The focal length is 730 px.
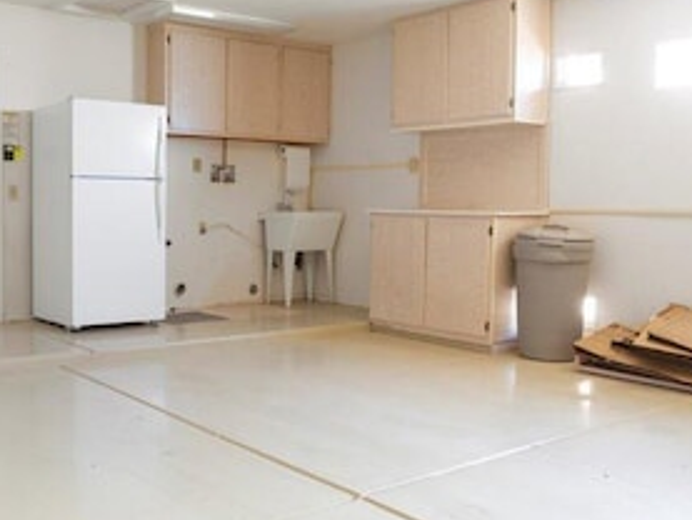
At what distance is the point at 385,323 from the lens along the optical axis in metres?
6.11

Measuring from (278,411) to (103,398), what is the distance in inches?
36.6

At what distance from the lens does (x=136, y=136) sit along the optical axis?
5477 millimetres

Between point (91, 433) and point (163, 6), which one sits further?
point (163, 6)

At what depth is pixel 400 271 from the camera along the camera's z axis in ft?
19.5

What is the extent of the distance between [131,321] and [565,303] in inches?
124

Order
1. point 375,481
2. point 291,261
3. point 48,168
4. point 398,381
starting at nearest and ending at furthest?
point 375,481, point 398,381, point 48,168, point 291,261

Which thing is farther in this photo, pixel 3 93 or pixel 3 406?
pixel 3 93

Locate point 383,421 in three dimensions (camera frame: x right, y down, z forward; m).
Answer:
(0.15, 0.75, 3.66)

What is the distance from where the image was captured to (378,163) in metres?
6.88

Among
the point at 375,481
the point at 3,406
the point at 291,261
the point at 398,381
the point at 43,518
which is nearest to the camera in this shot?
the point at 43,518

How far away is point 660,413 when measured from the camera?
13.4 feet

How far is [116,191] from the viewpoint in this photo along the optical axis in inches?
212

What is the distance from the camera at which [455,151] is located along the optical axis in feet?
20.3

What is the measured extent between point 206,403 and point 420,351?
2079 mm

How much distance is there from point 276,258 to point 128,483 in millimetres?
4767

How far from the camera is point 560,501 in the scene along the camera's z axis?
111 inches

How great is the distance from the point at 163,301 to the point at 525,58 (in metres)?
3.33

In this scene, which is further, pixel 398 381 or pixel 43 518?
pixel 398 381

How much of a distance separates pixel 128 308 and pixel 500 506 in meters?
3.60

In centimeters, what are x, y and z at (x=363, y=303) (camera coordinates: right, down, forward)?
(12, 39, 715)

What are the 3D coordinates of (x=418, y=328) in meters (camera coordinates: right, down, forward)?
(0.52, 0.50, 5.86)

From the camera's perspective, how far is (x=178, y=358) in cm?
480
